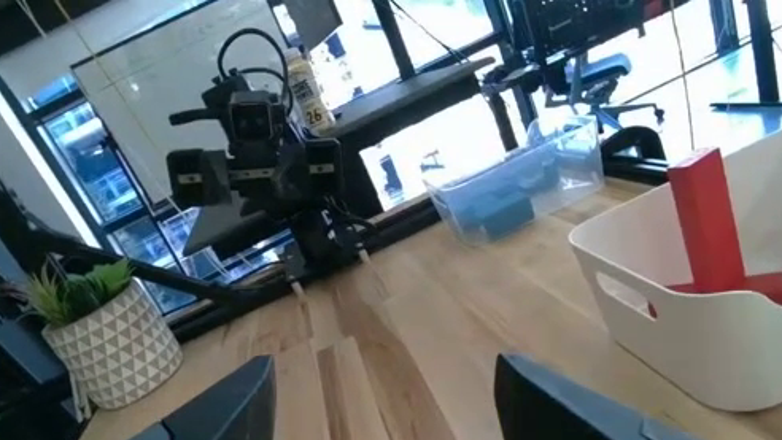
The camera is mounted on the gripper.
How far to go forward till I'm level with the red block at (698, 177)? Answer: About 21.6 cm
find the forward offset of the white bin at (743, 350) from the fingertips along the gripper's axis Answer: About 13.0 cm
You're trying to reach the red block at (698, 177). Move left or right? Answer: Right
In the eye-in-hand camera, how far vertically is the red block at (698, 177) from the gripper's approach line? Answer: Up by 1.0 cm
Left of the end effector or right of it, where's the white bin at (743, 350)? Answer: Right
